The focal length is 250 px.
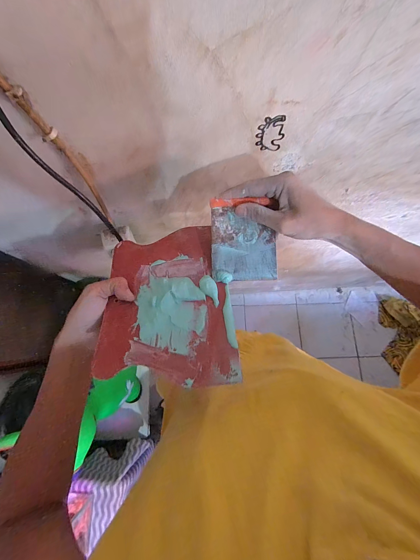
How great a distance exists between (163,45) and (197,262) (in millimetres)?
209

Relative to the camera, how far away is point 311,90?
26.2 cm

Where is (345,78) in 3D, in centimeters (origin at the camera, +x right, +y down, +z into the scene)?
(13.7, -20.4, 25.0)

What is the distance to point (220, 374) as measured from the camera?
0.231 metres

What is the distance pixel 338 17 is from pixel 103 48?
0.198 meters

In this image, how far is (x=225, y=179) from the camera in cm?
39.6

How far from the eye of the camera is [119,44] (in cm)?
21.3

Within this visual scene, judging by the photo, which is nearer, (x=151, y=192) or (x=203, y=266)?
(x=203, y=266)

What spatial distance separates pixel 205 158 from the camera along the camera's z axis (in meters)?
0.352

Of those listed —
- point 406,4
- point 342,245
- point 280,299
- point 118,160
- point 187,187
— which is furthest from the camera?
point 280,299

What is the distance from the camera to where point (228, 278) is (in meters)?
0.298

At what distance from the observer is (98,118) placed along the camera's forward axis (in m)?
0.286

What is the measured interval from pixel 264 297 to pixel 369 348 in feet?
2.086

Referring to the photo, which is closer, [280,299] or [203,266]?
[203,266]

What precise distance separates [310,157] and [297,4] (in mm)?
185

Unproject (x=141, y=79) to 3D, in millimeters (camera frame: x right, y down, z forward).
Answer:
(-67, -197, 242)

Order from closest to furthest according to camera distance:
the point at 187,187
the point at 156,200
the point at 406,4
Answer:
the point at 406,4 → the point at 187,187 → the point at 156,200

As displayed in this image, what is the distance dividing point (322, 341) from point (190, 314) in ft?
4.381

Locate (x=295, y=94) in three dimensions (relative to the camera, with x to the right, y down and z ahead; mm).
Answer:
(92, -200, 266)

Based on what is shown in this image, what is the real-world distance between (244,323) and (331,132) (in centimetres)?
119.0

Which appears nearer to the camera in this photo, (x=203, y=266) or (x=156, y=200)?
(x=203, y=266)

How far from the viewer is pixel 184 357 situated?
0.244 meters

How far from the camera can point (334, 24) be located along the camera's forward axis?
0.673ft
